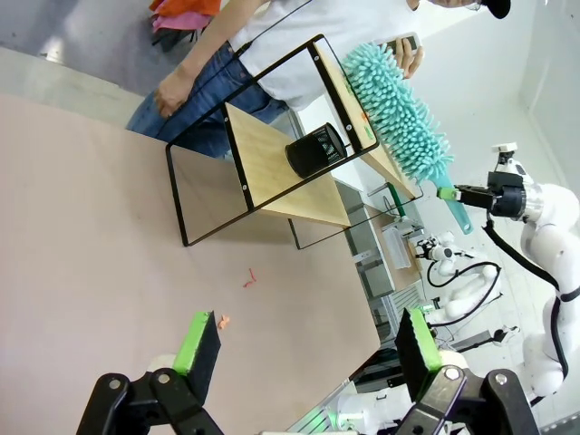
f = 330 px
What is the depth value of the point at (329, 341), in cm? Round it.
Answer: Maybe 83 cm.
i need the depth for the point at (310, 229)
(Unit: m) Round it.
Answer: Around 0.99 m.
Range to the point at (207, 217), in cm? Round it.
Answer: Approximately 63 cm.
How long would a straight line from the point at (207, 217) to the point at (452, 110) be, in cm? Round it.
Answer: Around 345 cm, point to point.
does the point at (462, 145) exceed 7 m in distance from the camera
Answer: No.
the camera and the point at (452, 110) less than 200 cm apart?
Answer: No.
